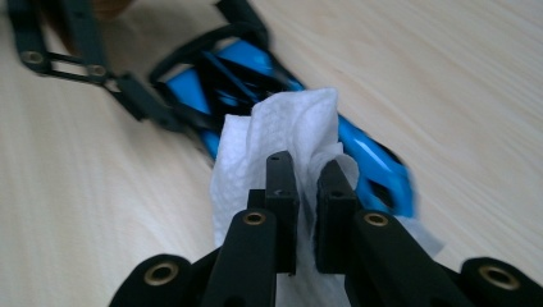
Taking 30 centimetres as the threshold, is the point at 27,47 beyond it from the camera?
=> no
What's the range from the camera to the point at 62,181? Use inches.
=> ~5.9 inches
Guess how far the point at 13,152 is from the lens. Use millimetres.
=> ~161 millimetres
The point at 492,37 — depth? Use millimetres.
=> ~195 millimetres
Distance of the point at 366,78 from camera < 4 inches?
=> no
